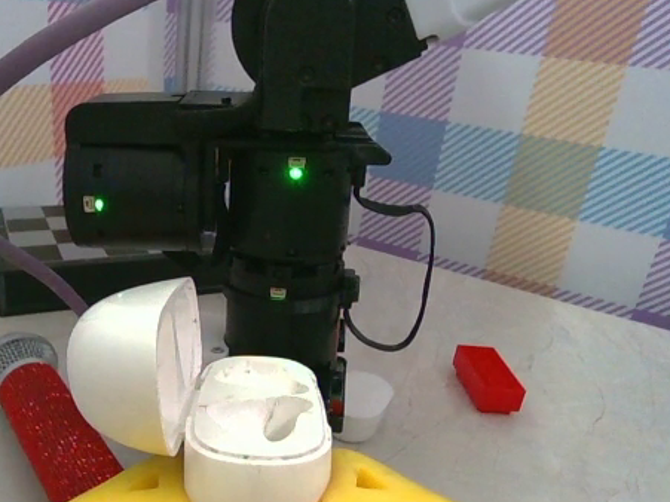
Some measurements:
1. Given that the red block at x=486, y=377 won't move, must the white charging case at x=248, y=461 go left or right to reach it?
Right
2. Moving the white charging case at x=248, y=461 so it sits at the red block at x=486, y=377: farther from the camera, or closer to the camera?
Farther
